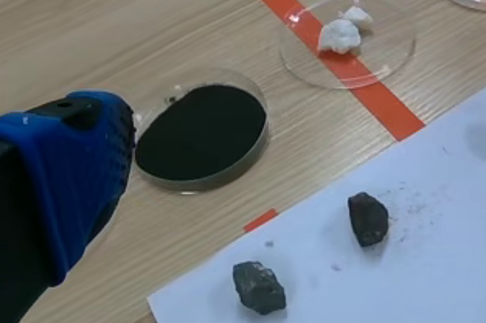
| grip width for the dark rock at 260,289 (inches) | 0.8 |
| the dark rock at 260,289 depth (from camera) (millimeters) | 287 |
